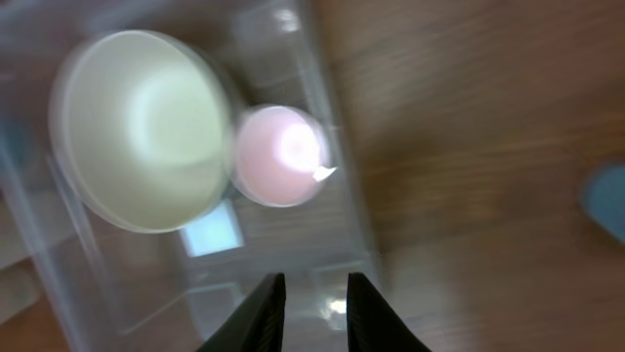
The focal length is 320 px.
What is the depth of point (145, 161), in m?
0.344
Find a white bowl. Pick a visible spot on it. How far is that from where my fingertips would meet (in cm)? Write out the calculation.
Where the fingertips would meet: at (309, 291), depth: about 9.5 cm
White bowl: at (140, 108), depth: about 32.8 cm
Ahead = object depth - fingertip depth = 32.8 - 9.5 = 23.3 cm
Right of the fingertips: about -17.6 cm
Down from the fingertips: about -10.4 cm
Distance = sqrt(ahead^2 + right^2 + down^2) = sqrt(23.3^2 + (-17.6)^2 + (-10.4)^2) = 31.0 cm
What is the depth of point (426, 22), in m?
0.287
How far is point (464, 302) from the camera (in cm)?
32.4
